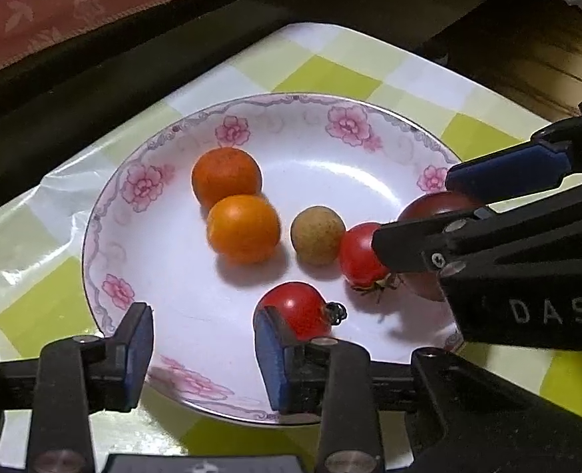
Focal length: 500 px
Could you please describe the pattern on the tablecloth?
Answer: Yellow-green and white checks
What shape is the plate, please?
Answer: Round
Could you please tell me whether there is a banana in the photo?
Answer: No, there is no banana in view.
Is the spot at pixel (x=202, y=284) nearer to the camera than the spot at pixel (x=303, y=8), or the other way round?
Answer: The spot at pixel (x=202, y=284)
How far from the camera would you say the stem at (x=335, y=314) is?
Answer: 18.9cm
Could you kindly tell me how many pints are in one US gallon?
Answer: There are eight pints in one US gallon.
